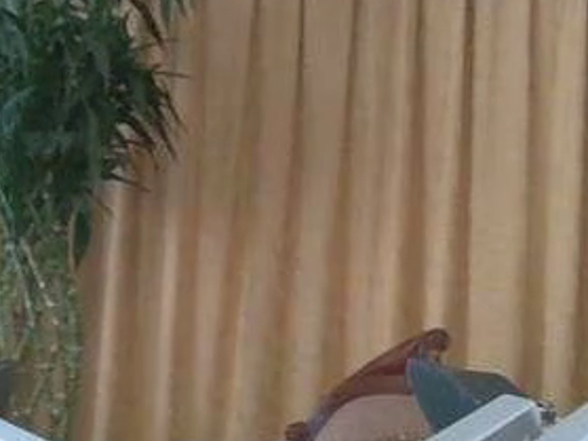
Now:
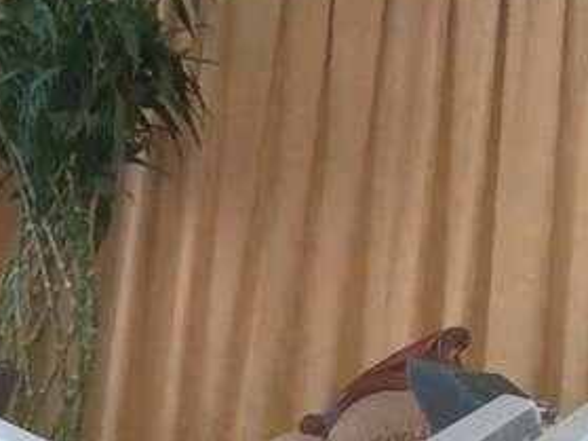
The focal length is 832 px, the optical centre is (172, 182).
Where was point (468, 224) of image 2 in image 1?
[445, 226]
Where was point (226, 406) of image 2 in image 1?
[215, 414]
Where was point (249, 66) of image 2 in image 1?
[222, 77]
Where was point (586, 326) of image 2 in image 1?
[565, 321]
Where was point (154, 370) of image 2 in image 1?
[141, 384]
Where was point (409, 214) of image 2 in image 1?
[387, 217]
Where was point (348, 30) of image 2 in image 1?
[319, 38]
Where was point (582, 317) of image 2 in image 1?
[560, 313]
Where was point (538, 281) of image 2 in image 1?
[515, 279]
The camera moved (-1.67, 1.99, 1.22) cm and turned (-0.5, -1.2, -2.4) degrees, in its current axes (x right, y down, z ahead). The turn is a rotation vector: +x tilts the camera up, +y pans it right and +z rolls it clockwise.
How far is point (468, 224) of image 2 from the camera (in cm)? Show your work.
Same point in image 1: (445, 226)
Lens distortion: small
Corrected for the turn = (445, 226) rotated by (0.5, 1.2, 2.4) degrees = (462, 231)
Shift in y = 231 - 224 = 7 px, too small to triangulate
Depth by eye: about 249.2 cm
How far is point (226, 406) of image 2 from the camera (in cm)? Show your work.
Same point in image 1: (215, 414)
Lens distortion: small
Corrected for the turn = (215, 414) rotated by (0.5, 1.2, 2.4) degrees = (223, 408)
Shift in x = 223 - 226 = -3 px, too small to triangulate
Depth by eye: about 268.9 cm
